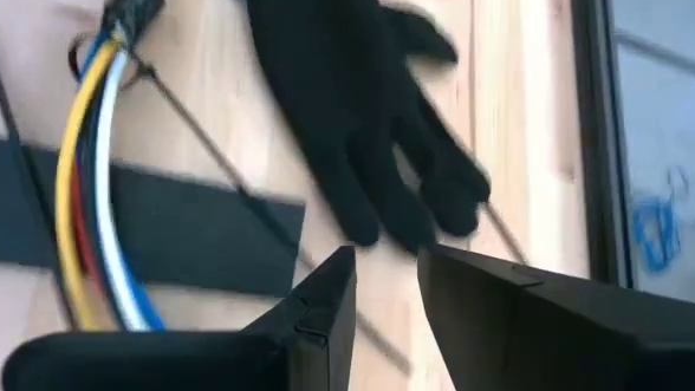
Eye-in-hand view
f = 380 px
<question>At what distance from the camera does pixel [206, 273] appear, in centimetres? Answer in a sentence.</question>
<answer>In this image, the depth of pixel [206, 273] is roughly 17.5 centimetres.</answer>
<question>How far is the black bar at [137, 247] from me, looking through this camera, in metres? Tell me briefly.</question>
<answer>The depth of the black bar at [137, 247] is 0.168 metres.</answer>
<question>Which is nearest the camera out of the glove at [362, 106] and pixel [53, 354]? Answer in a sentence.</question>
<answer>The nearer to the camera, of the glove at [362, 106] and pixel [53, 354], is pixel [53, 354].</answer>
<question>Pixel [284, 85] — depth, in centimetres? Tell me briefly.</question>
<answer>The range from the camera to pixel [284, 85] is 19.7 centimetres.</answer>
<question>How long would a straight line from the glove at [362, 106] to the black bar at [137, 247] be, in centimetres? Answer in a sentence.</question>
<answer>The vector from the glove at [362, 106] to the black bar at [137, 247] has a length of 12.6 centimetres.</answer>
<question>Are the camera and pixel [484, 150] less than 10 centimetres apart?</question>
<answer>No.</answer>
